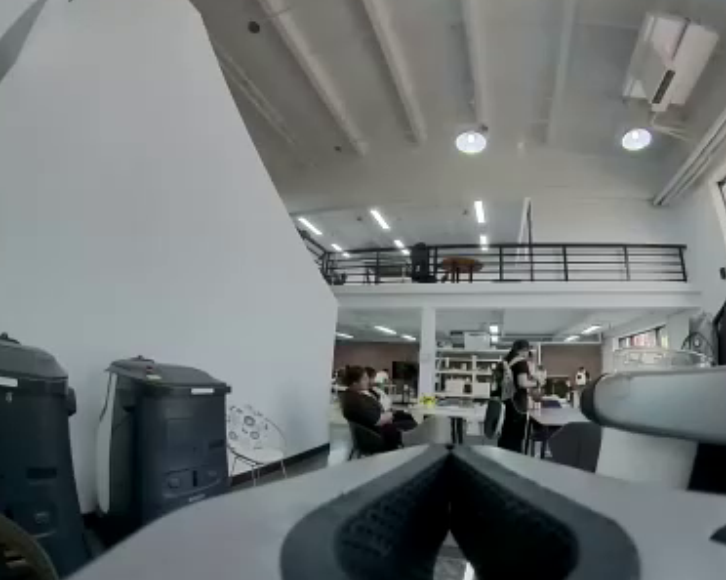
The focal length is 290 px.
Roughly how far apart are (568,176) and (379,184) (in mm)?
4166

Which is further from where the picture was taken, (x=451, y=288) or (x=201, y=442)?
(x=451, y=288)

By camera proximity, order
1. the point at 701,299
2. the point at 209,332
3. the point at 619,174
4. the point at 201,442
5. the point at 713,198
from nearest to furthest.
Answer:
the point at 201,442
the point at 209,332
the point at 713,198
the point at 701,299
the point at 619,174

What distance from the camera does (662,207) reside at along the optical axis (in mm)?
4054

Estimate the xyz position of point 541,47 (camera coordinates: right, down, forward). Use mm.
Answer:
(2469, -3872, 3273)

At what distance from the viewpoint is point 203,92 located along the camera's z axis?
205.0cm

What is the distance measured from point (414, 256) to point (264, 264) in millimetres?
3776

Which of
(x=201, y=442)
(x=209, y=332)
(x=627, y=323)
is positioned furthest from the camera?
(x=627, y=323)

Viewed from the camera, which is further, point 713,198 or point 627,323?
point 627,323

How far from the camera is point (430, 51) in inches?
161.58

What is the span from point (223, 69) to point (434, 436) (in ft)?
20.517

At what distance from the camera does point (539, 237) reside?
5.217 m

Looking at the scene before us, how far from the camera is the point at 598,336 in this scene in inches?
229.27

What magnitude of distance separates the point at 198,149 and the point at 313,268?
1.824 meters

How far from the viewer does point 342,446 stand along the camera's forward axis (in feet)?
12.721

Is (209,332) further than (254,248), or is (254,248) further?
(254,248)

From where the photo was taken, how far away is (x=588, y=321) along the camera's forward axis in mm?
5455

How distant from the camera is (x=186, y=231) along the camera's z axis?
207.5 cm

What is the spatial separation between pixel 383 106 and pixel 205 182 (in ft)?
14.839

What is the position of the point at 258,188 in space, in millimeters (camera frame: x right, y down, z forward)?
(-989, -930, 2734)

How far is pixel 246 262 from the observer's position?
2.624 m

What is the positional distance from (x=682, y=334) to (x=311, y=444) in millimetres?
7035

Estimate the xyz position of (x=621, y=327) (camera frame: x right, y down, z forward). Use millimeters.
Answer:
(6268, 882, 5375)
